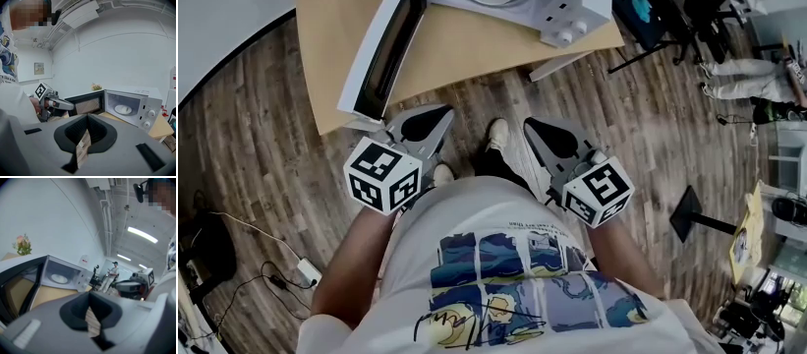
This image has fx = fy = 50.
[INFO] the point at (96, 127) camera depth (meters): 0.08
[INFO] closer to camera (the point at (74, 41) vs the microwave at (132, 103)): microwave at (132, 103)
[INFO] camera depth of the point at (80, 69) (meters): 1.38
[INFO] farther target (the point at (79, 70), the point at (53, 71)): point at (53, 71)
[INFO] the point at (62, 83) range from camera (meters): 1.86
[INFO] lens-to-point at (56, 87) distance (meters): 2.08
